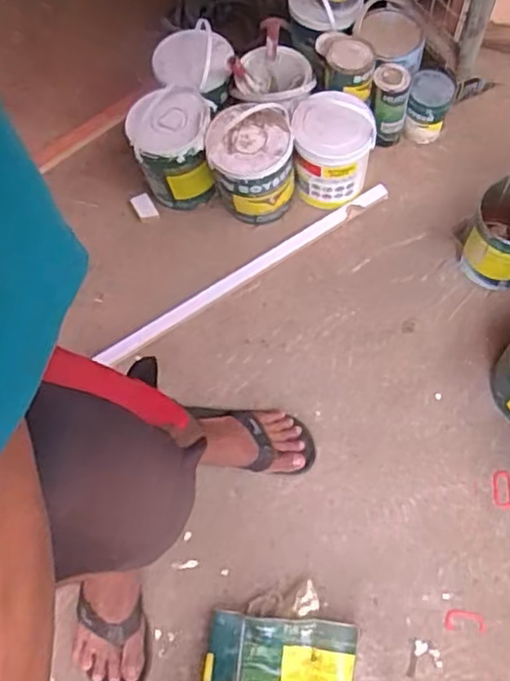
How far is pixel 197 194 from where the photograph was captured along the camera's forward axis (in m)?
1.362

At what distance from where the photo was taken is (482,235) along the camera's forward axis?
119.4cm

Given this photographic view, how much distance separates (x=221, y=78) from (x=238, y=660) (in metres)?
1.062

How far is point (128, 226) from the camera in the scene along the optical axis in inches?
56.53

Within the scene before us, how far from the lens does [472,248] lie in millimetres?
1229

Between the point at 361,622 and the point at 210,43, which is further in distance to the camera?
the point at 210,43

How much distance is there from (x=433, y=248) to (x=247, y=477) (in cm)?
60.5

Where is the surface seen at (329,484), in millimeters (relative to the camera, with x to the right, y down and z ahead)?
(141, 255, 1227)

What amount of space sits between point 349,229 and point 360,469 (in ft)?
1.666

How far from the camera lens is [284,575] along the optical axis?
118.5 centimetres

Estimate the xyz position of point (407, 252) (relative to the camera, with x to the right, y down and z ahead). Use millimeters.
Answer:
(333, -193, 1371)

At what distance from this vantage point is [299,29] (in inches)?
55.41

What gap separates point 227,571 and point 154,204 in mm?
756

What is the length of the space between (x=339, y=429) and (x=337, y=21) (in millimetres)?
878

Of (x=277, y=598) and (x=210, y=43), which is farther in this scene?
(x=210, y=43)

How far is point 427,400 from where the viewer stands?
1267mm

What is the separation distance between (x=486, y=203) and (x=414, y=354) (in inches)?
13.41

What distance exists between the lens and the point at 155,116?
125.8 cm

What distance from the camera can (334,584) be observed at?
117.1 centimetres

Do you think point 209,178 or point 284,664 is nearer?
point 284,664

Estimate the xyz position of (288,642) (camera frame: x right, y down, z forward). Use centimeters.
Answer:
(5.9, 46.1, 109.8)
